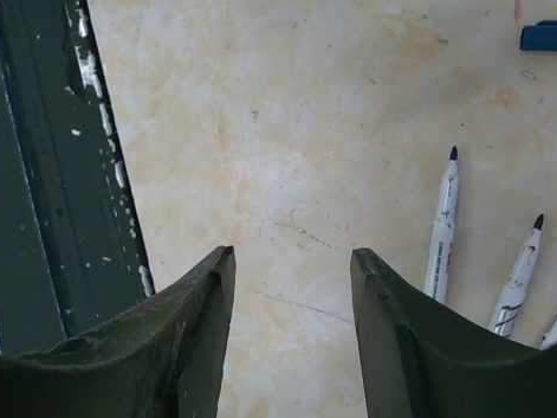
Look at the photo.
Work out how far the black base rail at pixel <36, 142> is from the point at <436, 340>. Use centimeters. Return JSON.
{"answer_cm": 28.5}
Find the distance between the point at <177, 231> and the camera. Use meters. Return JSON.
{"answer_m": 0.269}
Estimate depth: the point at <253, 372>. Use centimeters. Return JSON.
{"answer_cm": 26.0}
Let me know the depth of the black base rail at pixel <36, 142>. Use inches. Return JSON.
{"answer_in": 11.5}
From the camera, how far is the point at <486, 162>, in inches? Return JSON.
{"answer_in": 8.4}
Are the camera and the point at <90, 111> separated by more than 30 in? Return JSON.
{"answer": false}
